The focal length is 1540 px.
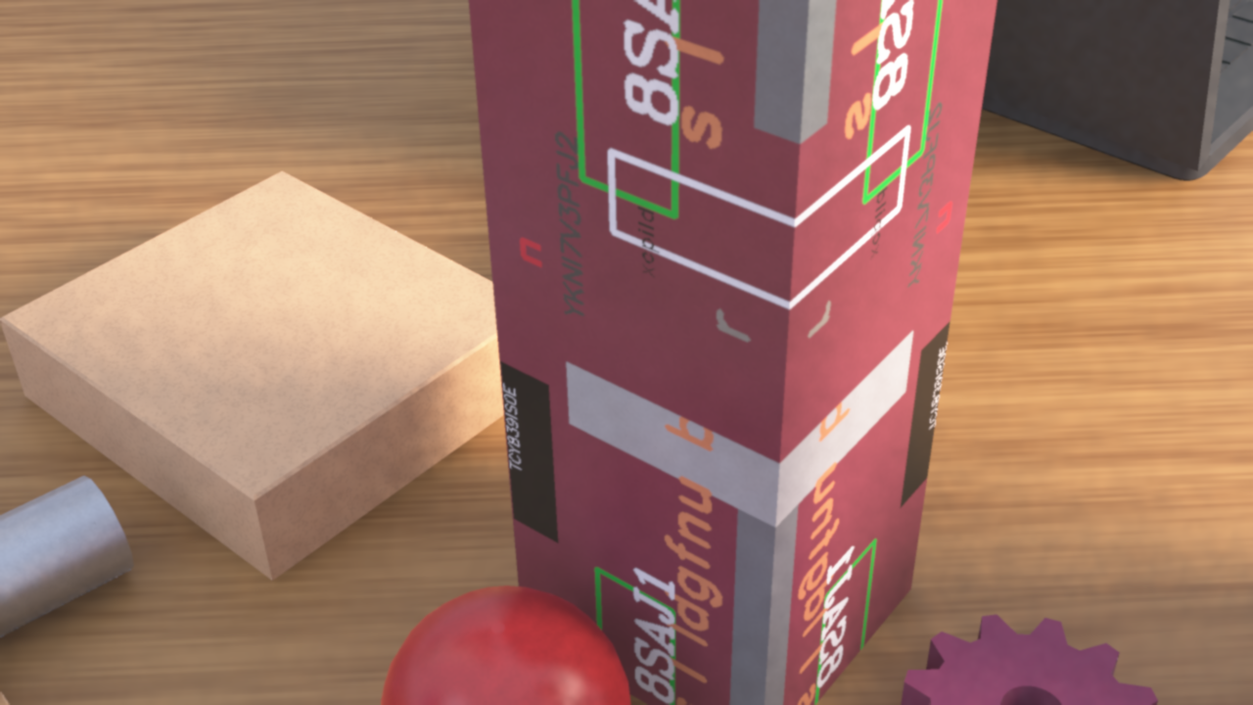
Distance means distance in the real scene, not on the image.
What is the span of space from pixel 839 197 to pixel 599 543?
0.110 metres

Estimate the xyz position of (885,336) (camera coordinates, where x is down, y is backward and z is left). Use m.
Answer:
(-0.003, -0.307, -0.052)

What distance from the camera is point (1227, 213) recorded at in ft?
1.708

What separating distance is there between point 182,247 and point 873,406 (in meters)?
0.238

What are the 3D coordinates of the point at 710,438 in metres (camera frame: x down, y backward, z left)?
(0.016, -0.296, -0.016)

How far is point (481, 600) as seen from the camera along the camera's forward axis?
32.0cm

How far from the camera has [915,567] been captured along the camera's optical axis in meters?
0.395

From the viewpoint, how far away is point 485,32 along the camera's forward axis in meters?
0.277

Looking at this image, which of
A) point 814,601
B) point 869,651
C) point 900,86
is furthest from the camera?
point 869,651

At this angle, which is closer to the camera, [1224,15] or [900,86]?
[900,86]

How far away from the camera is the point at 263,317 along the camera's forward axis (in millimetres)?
433

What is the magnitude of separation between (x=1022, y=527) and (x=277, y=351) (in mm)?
206

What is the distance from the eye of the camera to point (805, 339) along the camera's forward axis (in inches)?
10.84

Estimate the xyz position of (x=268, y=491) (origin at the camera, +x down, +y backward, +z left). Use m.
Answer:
(0.034, -0.379, 0.088)

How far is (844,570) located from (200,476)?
16.6 cm

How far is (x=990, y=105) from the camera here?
1.877ft

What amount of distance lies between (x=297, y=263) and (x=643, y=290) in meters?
0.196

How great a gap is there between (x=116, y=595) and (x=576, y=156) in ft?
0.630

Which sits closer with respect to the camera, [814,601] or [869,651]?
[814,601]

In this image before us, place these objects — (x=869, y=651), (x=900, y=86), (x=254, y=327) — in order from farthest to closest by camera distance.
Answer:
(x=254, y=327) > (x=869, y=651) > (x=900, y=86)

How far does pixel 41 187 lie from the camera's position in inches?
21.45

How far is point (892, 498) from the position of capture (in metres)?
0.349
